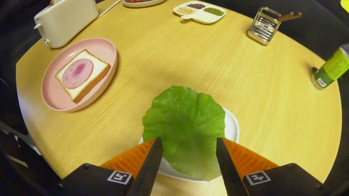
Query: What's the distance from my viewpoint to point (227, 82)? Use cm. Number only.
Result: 26.5
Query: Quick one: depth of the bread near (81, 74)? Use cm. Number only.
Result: 23.7
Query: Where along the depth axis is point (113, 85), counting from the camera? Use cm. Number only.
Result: 27.2
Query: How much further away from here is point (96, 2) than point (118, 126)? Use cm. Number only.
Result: 49.2
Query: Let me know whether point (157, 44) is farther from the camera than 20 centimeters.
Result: yes
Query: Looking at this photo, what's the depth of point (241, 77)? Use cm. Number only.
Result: 26.8
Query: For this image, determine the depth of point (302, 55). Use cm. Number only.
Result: 30.6
